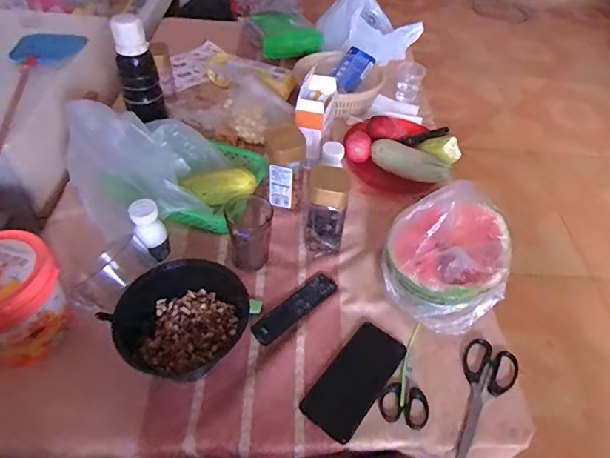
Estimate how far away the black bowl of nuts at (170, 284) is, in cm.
62.8
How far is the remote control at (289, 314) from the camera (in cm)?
68.8
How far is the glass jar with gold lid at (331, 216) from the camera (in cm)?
74.6
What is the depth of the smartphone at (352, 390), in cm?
62.5
